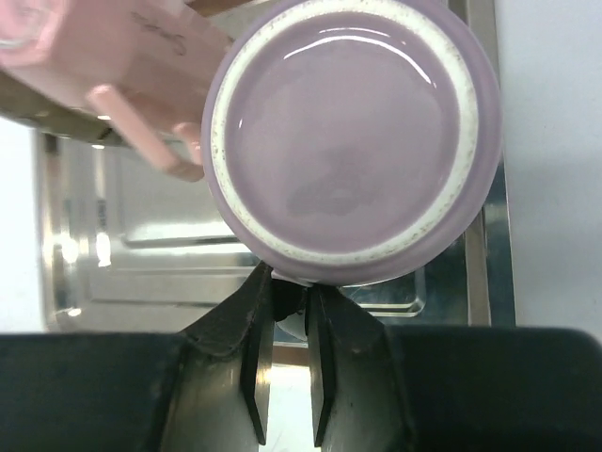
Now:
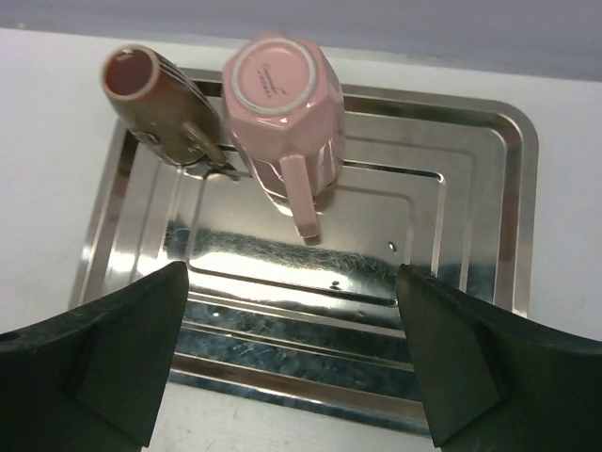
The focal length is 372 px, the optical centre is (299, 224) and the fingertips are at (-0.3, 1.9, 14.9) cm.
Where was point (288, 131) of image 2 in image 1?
[51, 58]
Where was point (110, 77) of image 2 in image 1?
out of view
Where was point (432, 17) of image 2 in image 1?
out of view
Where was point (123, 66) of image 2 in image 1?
out of view
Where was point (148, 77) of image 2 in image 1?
out of view
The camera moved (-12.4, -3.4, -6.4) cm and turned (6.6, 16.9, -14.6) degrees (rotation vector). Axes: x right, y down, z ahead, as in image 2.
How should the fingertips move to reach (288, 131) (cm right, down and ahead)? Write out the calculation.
Match in image 1: (51, 58)
Lens distortion: small
With the camera's turn undone = (51, 58) rotated by (-6.6, -16.9, 14.6) degrees = (-64, -12)
Disparity in x = -64 - 288 = -352 px
Pixels from centre = -64 - 299 = -363 px
Depth = (focal length · move right - pixels from centre · move ahead) / disparity = (372 · (-12.4) - (-363) · (-6.4)) / (-352) = (-4612.8 - 2323.2) / (-352) = -6936 / (-352) = 19.7 cm
Right of the camera = (x - centre x) · depth / focal length = (288 - 299) · 19.7 / 372 = -0.6 cm
Down from the camera = (y - centre y) · depth / focal length = (131 - 224) · 19.7 / 372 = -4.9 cm
From the fingertips = (right, down, depth) - fingertips = (-0.6, -4.9, 19.7) - (-0.3, 1.9, 14.9) = (-0.3, -6.8, 4.8) cm
Between the fingers? no
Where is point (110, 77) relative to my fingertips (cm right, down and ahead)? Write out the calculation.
Match in image 1: out of view, so can't triangulate
Estimated depth ≈ 24.4 cm
Right of the camera ≈ -12.5 cm
Down from the camera ≈ -9.8 cm
From the fingertips = (right, down, depth) - fingertips = (-12.5, -9.8, 24.4) - (-0.3, 1.9, 14.9) = (-12.2, -11.7, 9.5) cm
Between the fingers? no
